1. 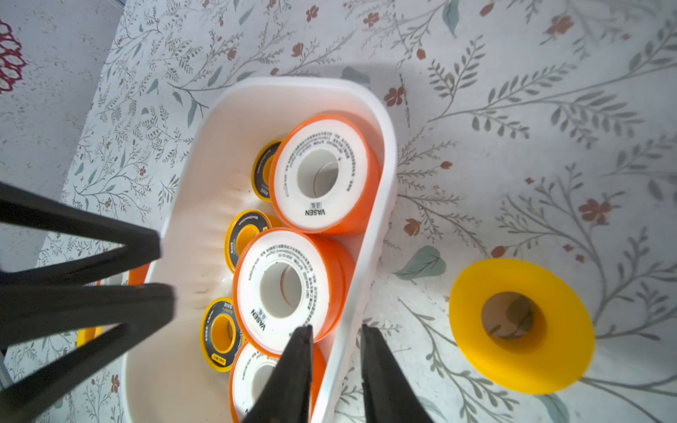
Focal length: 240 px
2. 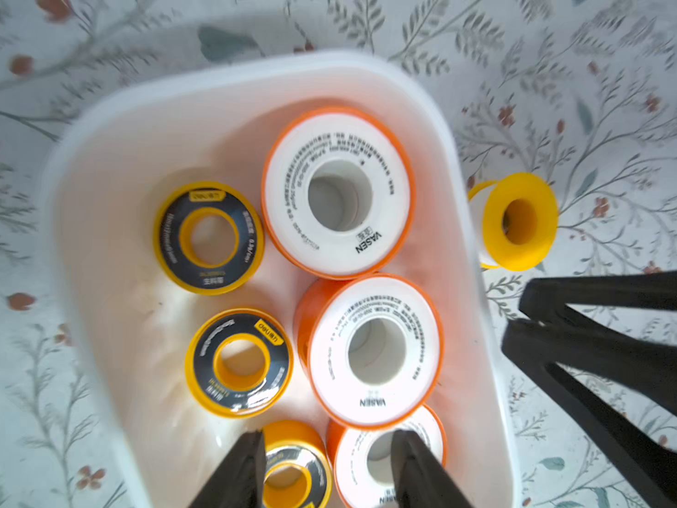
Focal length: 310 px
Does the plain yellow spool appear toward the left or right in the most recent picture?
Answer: right
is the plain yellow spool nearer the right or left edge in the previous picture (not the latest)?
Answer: right
